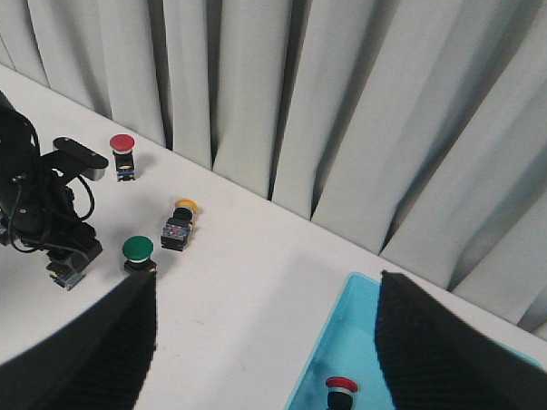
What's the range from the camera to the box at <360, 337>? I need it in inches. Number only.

24.4

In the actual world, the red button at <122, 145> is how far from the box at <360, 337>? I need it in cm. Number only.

46.4

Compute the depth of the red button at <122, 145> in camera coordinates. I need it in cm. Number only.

71.1

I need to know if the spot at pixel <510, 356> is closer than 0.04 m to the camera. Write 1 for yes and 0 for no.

0

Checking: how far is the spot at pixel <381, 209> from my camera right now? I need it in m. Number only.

0.659

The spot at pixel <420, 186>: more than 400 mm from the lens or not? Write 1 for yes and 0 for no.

1

